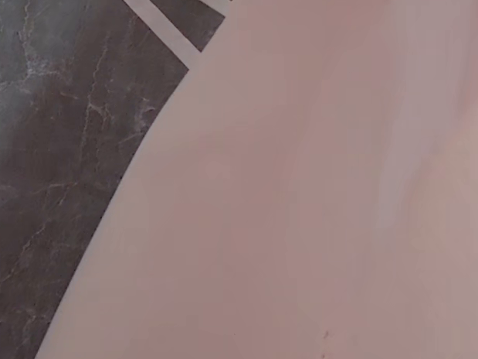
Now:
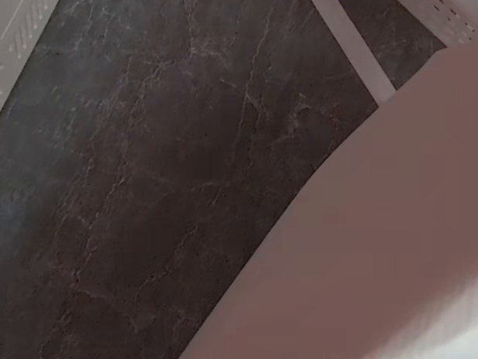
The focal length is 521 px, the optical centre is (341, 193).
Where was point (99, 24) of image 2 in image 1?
out of view
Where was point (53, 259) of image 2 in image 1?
out of view
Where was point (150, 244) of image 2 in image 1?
out of view
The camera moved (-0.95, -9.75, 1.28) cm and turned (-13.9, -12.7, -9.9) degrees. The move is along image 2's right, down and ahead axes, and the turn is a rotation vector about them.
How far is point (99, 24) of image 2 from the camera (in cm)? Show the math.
Match in image 1: out of view, so can't triangulate
Estimated depth ≈ 31.8 cm
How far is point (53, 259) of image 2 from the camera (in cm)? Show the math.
Match in image 1: out of view, so can't triangulate
Estimated depth ≈ 29.0 cm
